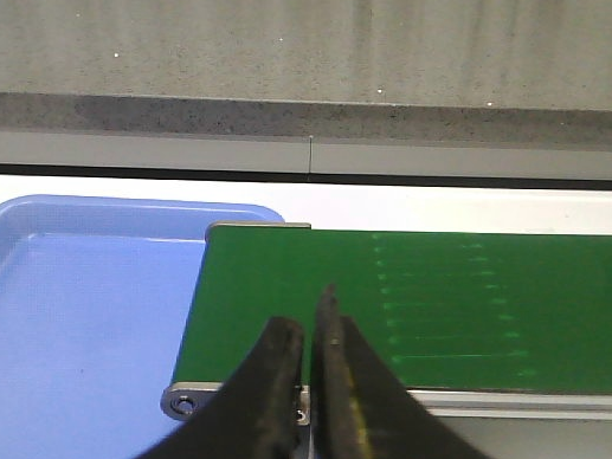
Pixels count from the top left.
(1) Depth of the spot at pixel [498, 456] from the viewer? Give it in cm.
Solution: About 36.7 cm from the camera.
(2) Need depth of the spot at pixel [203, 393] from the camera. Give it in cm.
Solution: It's 31.8 cm away.
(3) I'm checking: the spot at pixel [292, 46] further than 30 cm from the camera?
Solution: yes
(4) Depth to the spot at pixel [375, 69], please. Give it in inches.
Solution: Around 25.7 in.
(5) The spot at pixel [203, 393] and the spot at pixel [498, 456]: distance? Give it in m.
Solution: About 0.191 m, straight-line.
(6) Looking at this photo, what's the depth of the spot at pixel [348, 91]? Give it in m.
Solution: The spot at pixel [348, 91] sits about 0.596 m away.
